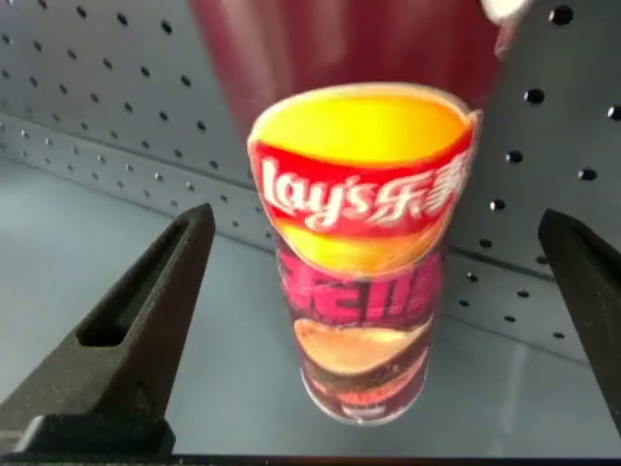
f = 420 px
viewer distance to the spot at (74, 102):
10.8 in.
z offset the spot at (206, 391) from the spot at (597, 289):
6.2 in.
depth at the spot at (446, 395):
9.0 in.
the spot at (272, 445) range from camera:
8.7 in.
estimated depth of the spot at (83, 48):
9.0 in.
